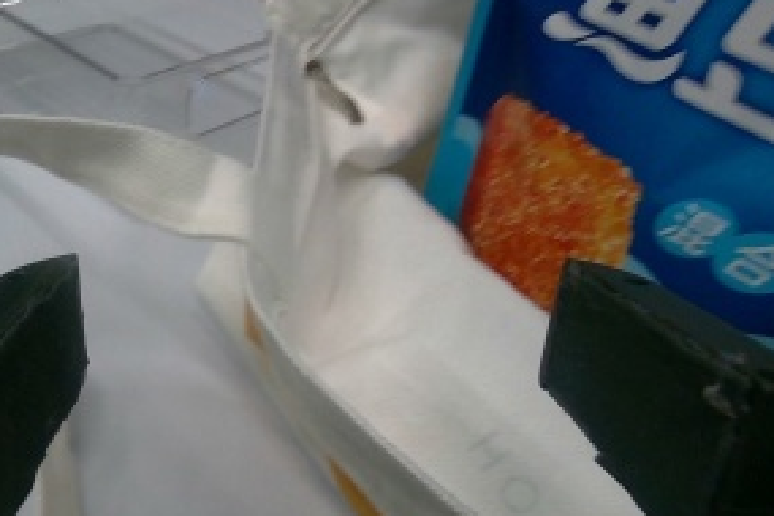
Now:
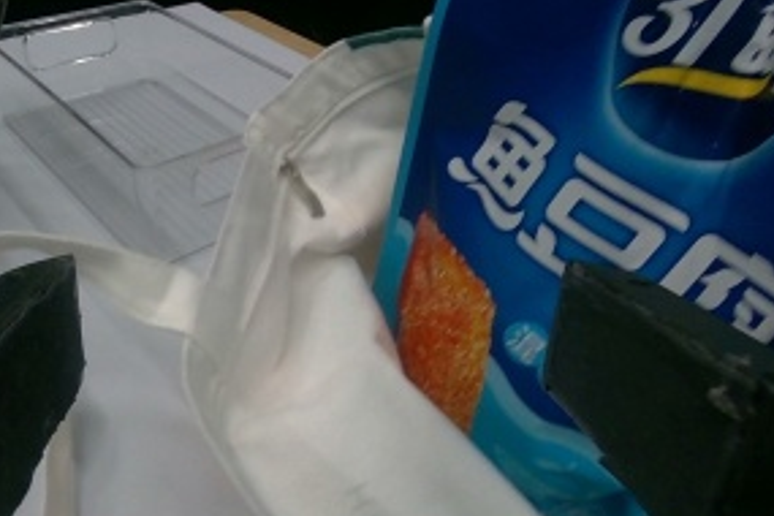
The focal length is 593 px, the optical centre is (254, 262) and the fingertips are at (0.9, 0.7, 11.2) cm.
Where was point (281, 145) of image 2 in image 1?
[305, 38]
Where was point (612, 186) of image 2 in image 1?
out of view
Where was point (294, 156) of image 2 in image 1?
[320, 54]
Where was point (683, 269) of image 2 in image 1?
out of view
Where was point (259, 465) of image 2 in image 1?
[354, 417]
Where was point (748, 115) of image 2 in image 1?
out of view
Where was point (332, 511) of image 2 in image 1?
[457, 472]
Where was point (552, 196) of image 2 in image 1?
[733, 21]
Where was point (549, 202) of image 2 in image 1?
[729, 29]
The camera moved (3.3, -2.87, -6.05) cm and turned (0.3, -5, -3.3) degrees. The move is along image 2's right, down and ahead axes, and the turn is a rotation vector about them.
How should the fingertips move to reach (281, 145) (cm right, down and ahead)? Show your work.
In image 1: (305, 38)
Lens distortion: small
With the camera's turn undone = (305, 38) rotated by (-0.3, 5, 3.3) degrees = (370, 44)
Disparity in y = 44 − 145 = -101 px
Pixels from centre = 44 − 262 = -218 px
Depth = (focal length × move down − pixels from centre × move ahead) / disparity = (593 × (-2.87) − (-218) × (-6.05)) / (-101) = (-1701.91 − 1318.9) / (-101) = -3020.81 / (-101) = 29.9 cm
Right of the camera = (x − centre x) × depth / focal length = (281 − 254) × 29.9 / 593 = 1.4 cm
Down from the camera = (y − centre y) × depth / focal length = (145 − 262) × 29.9 / 593 = -5.9 cm
Offset = (right, down, depth) − fingertips = (1.4, -5.9, 29.9) − (0.9, 0.7, 11.2) = (0.5, -6.6, 18.7) cm
Between the fingers? no
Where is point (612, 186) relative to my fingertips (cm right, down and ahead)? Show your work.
In image 1: out of view, so can't triangulate
Depth by eye ≈ 17.7 cm
Right of the camera = (x − centre x) × depth / focal length = (612 − 254) × 17.7 / 593 = 10.7 cm
Down from the camera = (y − centre y) × depth / focal length = (186 − 262) × 17.7 / 593 = -2.3 cm
Offset = (right, down, depth) − fingertips = (10.7, -2.3, 17.7) − (0.9, 0.7, 11.2) = (9.8, -3.0, 6.5) cm
Between the fingers? no
